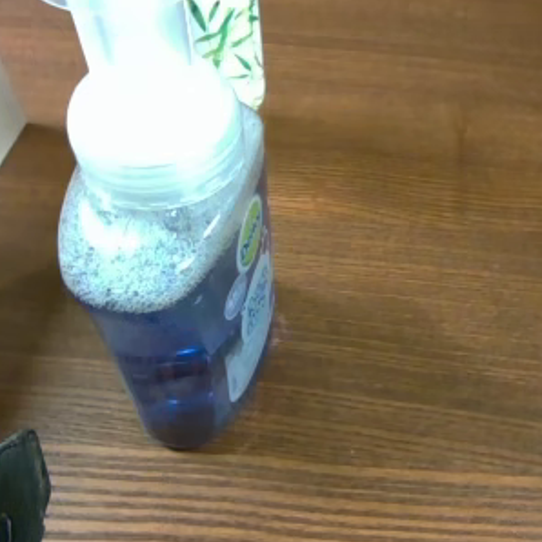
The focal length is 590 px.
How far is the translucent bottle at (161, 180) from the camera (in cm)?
15.1
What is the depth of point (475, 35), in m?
0.404
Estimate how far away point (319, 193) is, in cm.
30.1
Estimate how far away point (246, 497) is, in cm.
20.5
